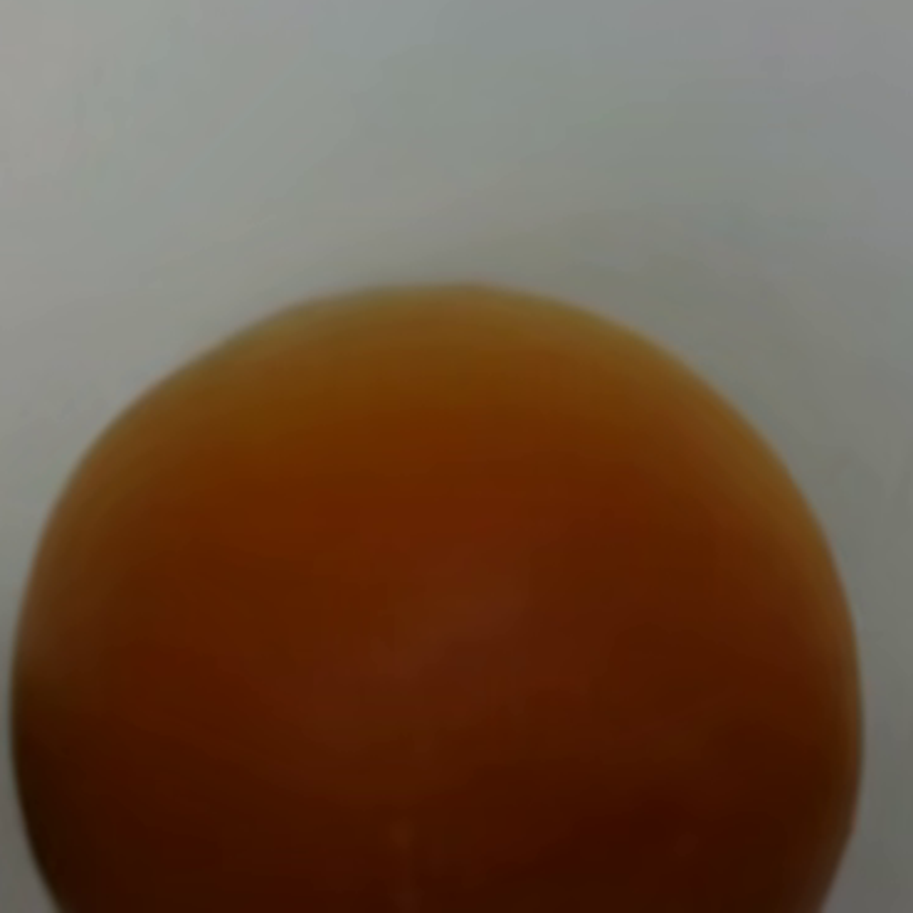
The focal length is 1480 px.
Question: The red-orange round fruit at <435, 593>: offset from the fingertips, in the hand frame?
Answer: Go 0.7 centimetres to the left, 1.5 centimetres up and 0.7 centimetres back.

